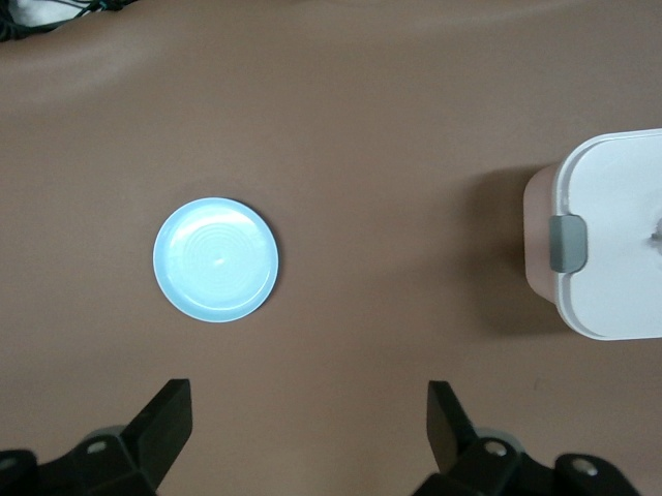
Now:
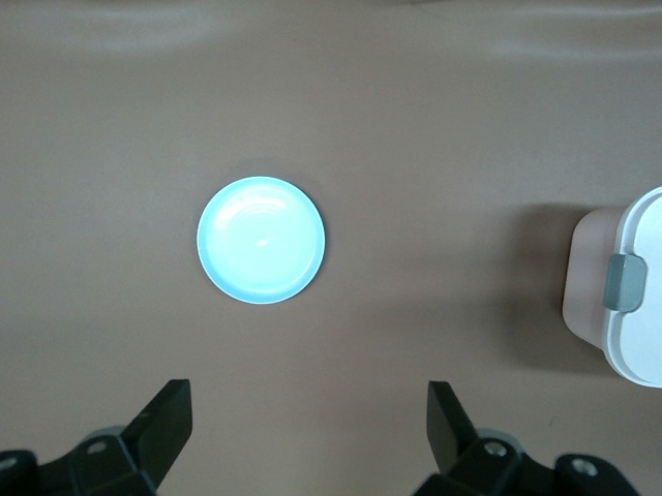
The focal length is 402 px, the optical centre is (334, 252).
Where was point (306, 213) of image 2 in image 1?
[254, 225]
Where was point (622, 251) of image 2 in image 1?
[559, 212]
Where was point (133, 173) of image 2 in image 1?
[83, 217]
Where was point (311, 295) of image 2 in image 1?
[276, 303]
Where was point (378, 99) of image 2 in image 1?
[304, 99]
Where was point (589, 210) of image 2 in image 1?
[536, 169]
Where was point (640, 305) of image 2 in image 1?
[586, 263]
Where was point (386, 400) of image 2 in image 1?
[369, 391]
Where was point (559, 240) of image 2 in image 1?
[511, 205]
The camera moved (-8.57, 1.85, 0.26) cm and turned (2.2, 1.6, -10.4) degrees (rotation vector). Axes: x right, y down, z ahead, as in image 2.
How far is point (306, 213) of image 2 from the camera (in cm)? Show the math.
In image 1: (254, 225)
Lens distortion: small
With the camera's turn undone = (254, 225) rotated by (-2.2, -1.6, 10.4) degrees = (247, 225)
Shift in x = 247 - 306 = -59 px
Pixels from centre = 247 - 334 = -87 px
Depth = (focal length * move right - pixels from centre * move ahead) / shift = (402 * (-8.57) - (-87) * 0.26) / (-59) = (-3445.14 - (-22.62)) / (-59) = -3422.52 / (-59) = 58.0 cm
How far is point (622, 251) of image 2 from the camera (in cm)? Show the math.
In image 1: (559, 212)
Lens distortion: small
With the camera's turn undone = (559, 212) rotated by (-2.2, -1.6, 10.4) degrees = (546, 267)
Shift in x = 546 - 622 = -76 px
Pixels from centre = 546 - 334 = 212 px
Depth = (focal length * move right - pixels from centre * move ahead) / shift = (402 * (-8.57) - 212 * 0.26) / (-76) = (-3445.14 - 55.12) / (-76) = -3500.26 / (-76) = 46.1 cm
